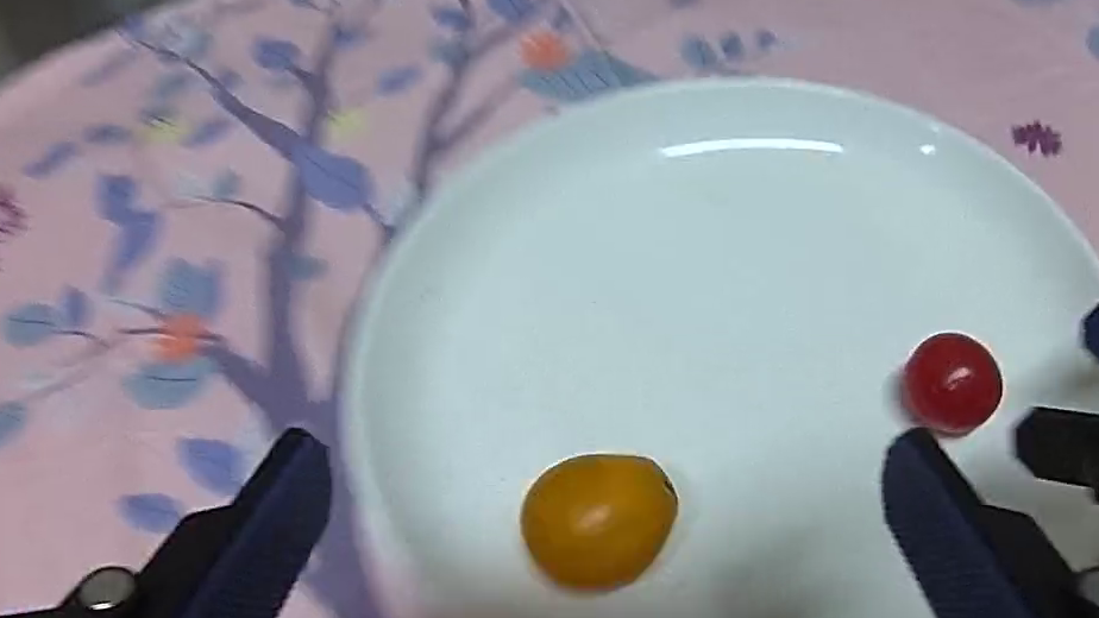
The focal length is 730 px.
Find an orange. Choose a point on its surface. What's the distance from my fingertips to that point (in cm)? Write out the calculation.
Where the fingertips would meet: pixel (604, 433), depth: about 13.1 cm
Orange: pixel (598, 518), depth: about 17.4 cm
Forward = object depth - fingertip depth = 17.4 - 13.1 = 4.3 cm
Right of the fingertips: about -0.1 cm
Down from the fingertips: about 3.4 cm
Total distance = sqrt(forward^2 + right^2 + down^2) = sqrt(4.3^2 + (-0.1)^2 + 3.4^2) = 5.5 cm
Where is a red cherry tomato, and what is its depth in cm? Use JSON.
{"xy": [955, 390], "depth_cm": 19.9}
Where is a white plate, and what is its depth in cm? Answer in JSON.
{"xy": [697, 277], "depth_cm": 26.7}
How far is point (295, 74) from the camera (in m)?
0.38
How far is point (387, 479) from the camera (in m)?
0.19
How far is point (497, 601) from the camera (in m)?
0.17
